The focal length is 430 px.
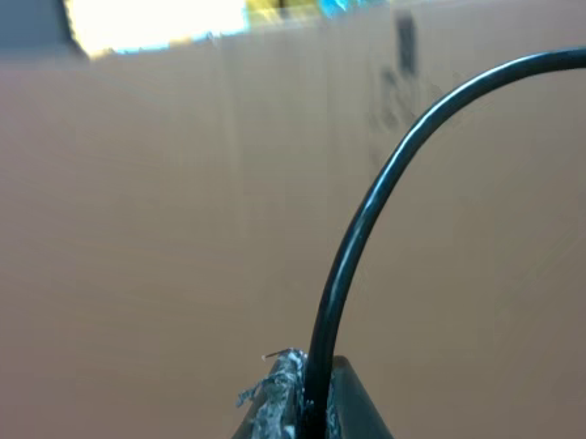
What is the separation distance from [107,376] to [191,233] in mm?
320

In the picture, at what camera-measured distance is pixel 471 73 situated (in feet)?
1.527

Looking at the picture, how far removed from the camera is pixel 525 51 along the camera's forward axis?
0.444 m

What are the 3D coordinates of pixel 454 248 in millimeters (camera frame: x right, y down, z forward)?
(207, 38, 528)

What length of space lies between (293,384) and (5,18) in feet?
5.180

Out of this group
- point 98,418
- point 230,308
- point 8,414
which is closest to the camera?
point 230,308

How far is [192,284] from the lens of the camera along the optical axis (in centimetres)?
64.1

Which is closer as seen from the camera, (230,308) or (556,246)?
(556,246)

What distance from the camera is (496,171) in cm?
48.8

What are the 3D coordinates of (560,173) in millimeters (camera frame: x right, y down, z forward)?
(311, -54, 469)

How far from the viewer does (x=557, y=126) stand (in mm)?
456

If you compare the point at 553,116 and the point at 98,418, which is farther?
the point at 98,418

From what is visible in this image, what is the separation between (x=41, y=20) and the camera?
1.258 metres

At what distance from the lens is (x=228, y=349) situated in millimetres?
658

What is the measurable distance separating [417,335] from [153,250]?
0.400 m

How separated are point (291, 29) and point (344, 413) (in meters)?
0.509

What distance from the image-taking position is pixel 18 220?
2.269 ft

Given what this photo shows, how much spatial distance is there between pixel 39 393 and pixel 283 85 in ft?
2.290

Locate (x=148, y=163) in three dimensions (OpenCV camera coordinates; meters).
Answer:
(-0.199, -0.077, 0.605)

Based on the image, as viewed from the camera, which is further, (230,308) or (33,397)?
(33,397)

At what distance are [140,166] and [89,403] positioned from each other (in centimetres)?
44.6

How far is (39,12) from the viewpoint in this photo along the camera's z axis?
49.37 inches

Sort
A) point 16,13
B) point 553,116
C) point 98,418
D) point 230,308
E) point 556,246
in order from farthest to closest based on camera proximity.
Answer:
point 16,13 > point 98,418 > point 230,308 > point 556,246 > point 553,116
